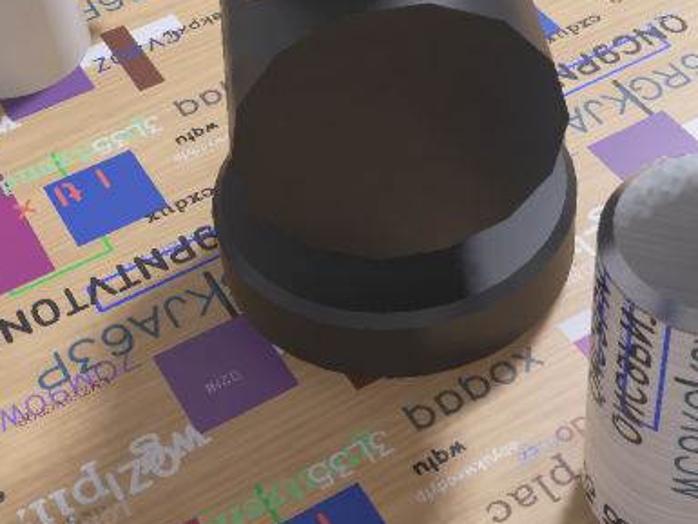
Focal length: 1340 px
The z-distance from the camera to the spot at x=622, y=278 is 34.0 centimeters.
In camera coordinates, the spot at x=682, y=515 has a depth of 38.9 centimeters.
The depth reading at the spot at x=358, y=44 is 37.2 centimeters.
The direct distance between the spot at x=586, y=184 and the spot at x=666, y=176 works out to 17.1 centimeters.
